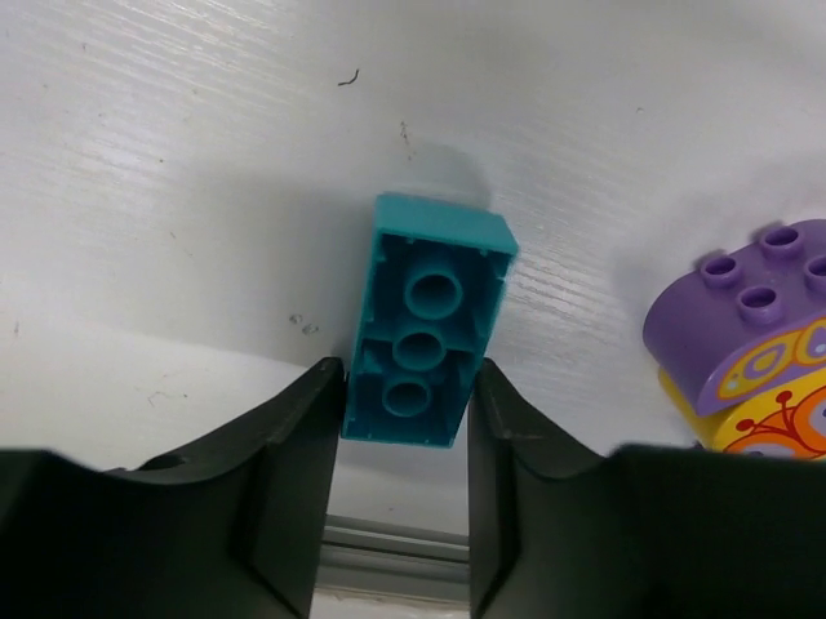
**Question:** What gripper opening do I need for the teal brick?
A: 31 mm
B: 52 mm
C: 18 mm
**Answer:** A

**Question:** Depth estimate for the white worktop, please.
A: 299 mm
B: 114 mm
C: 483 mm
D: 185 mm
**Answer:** B

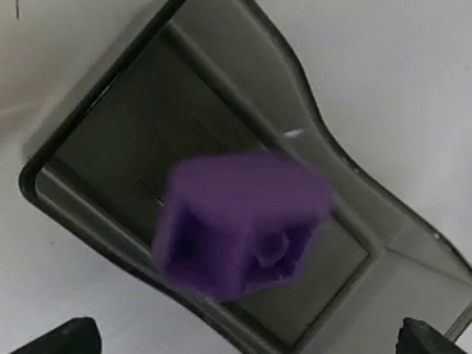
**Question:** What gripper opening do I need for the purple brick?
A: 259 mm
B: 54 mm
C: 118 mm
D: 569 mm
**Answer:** B

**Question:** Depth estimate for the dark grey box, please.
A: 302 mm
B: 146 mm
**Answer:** A

